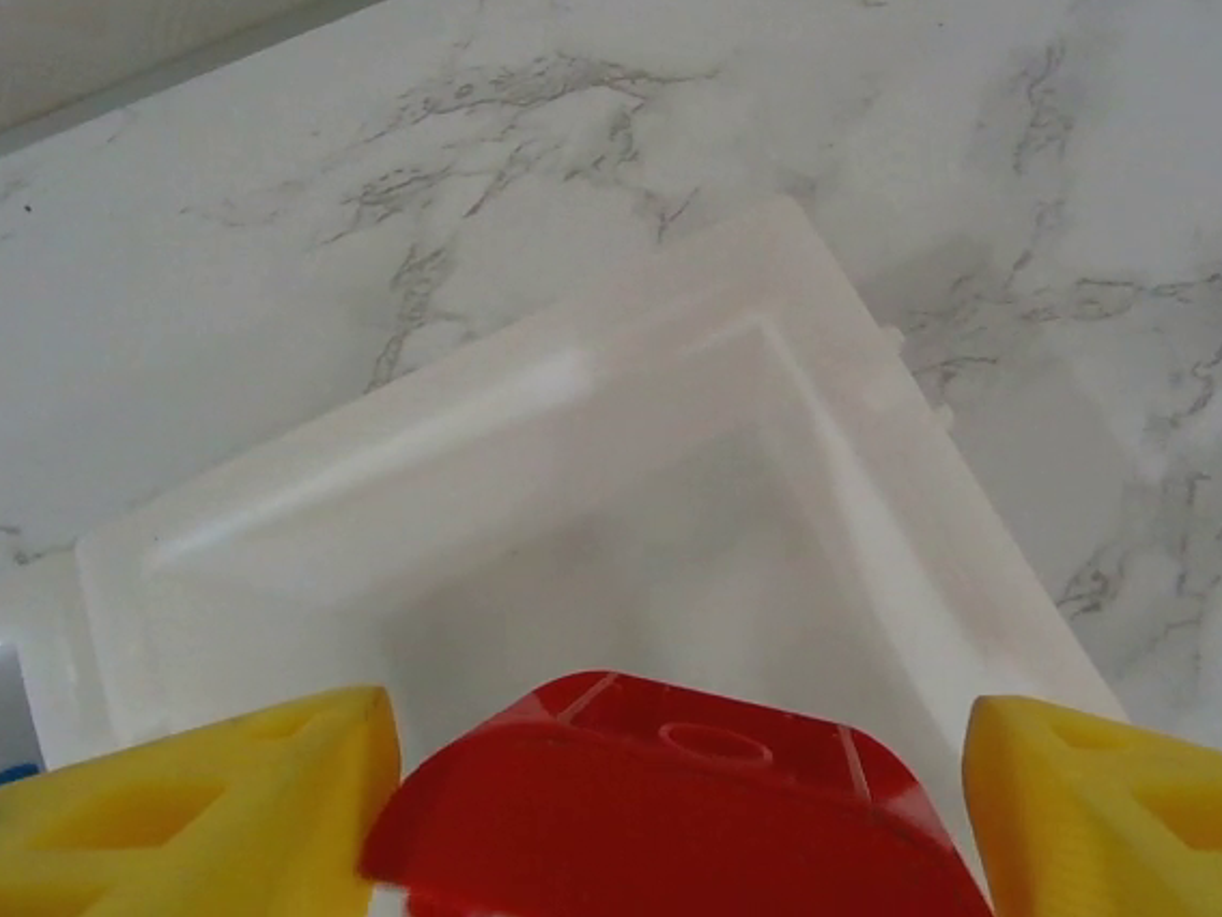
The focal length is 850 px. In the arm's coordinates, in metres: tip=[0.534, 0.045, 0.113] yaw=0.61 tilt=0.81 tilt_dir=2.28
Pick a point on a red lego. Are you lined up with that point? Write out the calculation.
Red lego: at (678, 801)
Spot straight below the gripper: (682, 736)
Gap right in the picture ≈ 0.002 m
Gap up in the picture ≈ -0.005 m
Picture right, in the arm's axes = (cos(yaw), sin(yaw)) = (cos(0.61), sin(0.61)) = (0.820, 0.573)
Picture up, in the arm's axes = (-sin(yaw), cos(yaw)) = (-0.573, 0.820)
Move = gap right · picture right + gap up · picture up = 0.002 · (0.820, 0.573) + (-0.005) · (-0.573, 0.820) = (0.005, -0.003) m
Goal = tip + move = (0.534, 0.045) + (0.005, -0.003) = (0.539, 0.042) m
Length of the move = √(0.005² + (-0.003)²) = 0.006 m
Lined up (within 0.02 m)? 0.006 < 0.02, so yes
